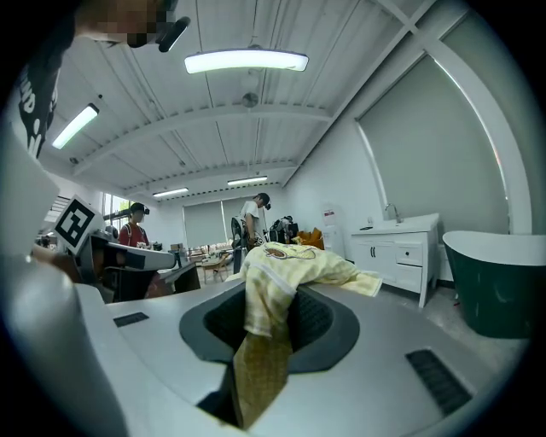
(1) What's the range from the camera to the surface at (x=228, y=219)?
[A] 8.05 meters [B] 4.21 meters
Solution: [B]
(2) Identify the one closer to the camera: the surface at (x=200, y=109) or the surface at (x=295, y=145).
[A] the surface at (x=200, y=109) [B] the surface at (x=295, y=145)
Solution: [A]
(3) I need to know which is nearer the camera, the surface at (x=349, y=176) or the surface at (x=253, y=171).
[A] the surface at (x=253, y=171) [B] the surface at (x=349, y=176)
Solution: [B]
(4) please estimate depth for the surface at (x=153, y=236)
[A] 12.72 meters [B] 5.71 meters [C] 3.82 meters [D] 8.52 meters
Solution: [C]
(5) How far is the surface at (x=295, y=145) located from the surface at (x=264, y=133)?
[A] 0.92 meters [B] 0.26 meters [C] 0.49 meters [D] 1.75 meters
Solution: [A]
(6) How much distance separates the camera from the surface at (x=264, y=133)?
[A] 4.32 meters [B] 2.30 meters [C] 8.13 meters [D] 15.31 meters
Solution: [B]
